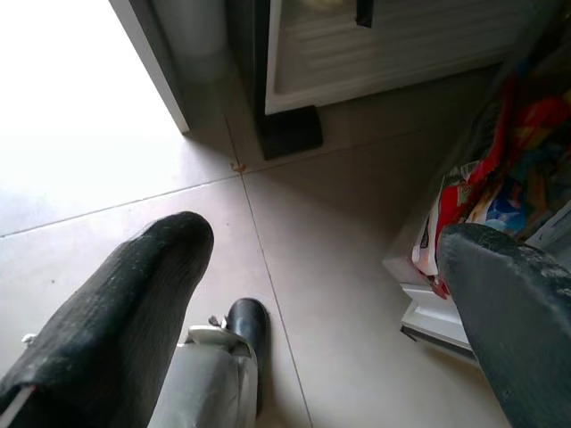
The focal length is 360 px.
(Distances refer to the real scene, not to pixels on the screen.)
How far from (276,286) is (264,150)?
251 millimetres

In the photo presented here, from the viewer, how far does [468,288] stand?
88 mm

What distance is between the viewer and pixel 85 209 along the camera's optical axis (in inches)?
25.19

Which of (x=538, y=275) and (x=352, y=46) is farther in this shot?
(x=352, y=46)

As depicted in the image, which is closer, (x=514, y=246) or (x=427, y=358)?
(x=514, y=246)

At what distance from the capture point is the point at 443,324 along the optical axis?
0.518 metres

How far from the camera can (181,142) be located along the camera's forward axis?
2.201 ft

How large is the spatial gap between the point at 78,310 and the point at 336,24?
667 millimetres

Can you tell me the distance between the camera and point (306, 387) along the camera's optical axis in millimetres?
618

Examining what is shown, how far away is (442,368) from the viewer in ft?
2.095

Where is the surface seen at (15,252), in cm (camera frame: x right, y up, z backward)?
(-46.7, -7.4, -61.8)

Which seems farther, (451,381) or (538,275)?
(451,381)

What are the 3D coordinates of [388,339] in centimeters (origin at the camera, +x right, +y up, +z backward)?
(18.2, -23.0, -63.8)

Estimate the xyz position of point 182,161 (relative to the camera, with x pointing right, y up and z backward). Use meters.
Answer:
(-0.191, 0.089, -0.666)

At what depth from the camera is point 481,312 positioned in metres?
0.084

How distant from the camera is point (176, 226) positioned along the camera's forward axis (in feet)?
0.283

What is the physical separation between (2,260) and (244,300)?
1.376ft

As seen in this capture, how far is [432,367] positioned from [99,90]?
796 mm

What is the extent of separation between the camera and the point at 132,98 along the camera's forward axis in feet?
2.224

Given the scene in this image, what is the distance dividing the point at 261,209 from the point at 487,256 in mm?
591

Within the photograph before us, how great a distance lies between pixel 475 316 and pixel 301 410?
2.008 ft
